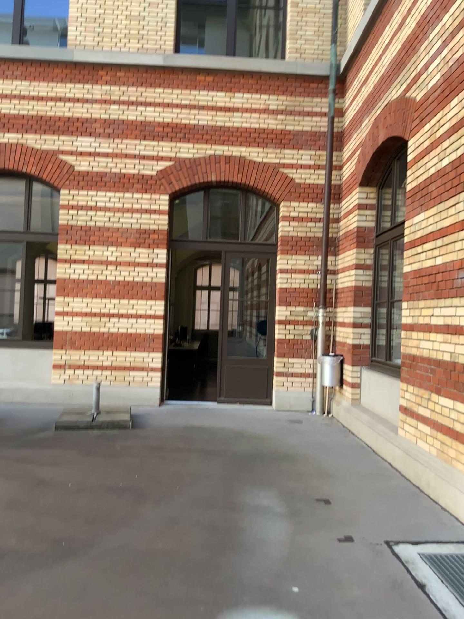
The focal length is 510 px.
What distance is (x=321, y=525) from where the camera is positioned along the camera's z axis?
11.2 ft

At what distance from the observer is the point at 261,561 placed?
2908mm

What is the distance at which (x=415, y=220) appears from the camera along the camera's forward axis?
4.65m

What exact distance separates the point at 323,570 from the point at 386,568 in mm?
353

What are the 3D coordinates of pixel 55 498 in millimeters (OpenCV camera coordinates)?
(-1299, 1393, 3756)

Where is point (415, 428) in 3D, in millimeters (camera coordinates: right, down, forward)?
(1615, 1063, 4535)

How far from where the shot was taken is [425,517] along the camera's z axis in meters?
3.53

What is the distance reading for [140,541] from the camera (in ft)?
10.2

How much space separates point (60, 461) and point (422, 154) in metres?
4.22

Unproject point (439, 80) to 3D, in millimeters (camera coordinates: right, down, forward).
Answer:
(1728, -1903, 4285)

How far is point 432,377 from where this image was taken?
423 cm

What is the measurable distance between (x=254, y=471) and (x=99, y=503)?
1.42 metres

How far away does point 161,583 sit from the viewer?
8.71ft

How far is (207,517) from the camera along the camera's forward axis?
11.5 feet

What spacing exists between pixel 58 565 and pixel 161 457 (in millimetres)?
2116

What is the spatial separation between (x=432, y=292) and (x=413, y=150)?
1352 millimetres

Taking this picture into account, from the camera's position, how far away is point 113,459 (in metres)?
4.75
